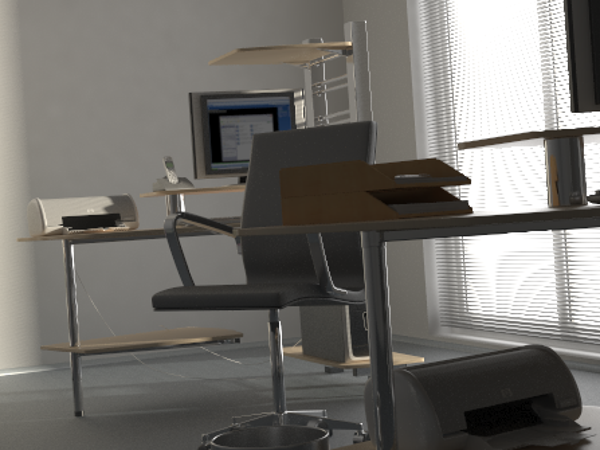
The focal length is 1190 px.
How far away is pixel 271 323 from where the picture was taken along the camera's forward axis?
12.5ft

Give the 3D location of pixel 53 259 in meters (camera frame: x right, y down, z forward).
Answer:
(-1.35, 0.19, 6.47)

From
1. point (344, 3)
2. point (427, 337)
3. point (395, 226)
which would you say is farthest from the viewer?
point (344, 3)

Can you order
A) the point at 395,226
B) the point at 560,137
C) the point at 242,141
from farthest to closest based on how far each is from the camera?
the point at 242,141
the point at 560,137
the point at 395,226

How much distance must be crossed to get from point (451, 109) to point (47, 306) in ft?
7.93

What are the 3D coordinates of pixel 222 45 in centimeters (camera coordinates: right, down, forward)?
(-45, -104, 687)

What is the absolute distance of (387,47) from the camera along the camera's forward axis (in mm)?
6675

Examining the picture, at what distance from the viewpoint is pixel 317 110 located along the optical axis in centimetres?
556

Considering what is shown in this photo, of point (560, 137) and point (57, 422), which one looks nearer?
point (560, 137)

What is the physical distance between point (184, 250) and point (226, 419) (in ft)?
7.84

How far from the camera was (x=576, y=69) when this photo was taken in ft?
8.54

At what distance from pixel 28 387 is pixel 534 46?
9.50ft

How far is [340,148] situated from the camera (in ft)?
13.0

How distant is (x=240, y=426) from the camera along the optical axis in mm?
3778

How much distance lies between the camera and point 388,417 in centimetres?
219

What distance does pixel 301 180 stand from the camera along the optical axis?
7.75 ft

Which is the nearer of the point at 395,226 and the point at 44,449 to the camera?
the point at 395,226

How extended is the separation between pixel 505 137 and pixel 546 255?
3.07 meters

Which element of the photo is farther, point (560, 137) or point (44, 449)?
point (44, 449)

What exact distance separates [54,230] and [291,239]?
4.33 ft

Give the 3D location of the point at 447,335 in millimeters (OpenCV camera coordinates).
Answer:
(790, 590, 6405)

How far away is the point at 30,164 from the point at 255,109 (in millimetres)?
1778

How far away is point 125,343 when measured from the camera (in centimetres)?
479
